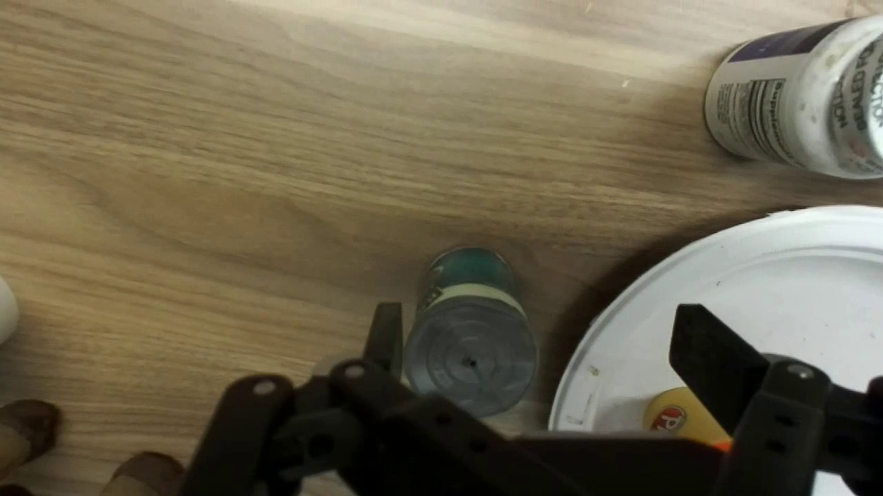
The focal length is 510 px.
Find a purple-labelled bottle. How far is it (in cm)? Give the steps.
Position in the image: (772, 103)
Endpoints: (792, 29), (792, 167)
Size in pixels = 167 − 29 = 138 px
Physical size ≈ 4.5 cm
Distance from the camera = focal length × physical size ÷ size in pixels = 510 × 4.5 ÷ 138 = 16.6 cm
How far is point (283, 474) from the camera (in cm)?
10.6
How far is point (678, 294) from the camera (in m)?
0.208
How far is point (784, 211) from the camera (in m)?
0.194
